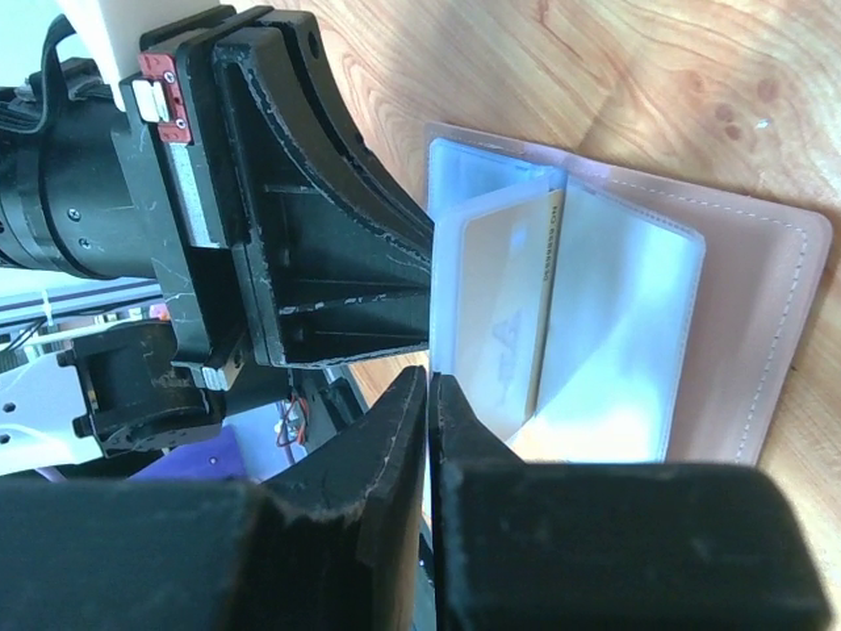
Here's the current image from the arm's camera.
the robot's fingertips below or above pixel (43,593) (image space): above
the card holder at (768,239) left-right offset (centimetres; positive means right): +8.0
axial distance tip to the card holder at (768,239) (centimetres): 1.5
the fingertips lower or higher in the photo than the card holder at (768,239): lower
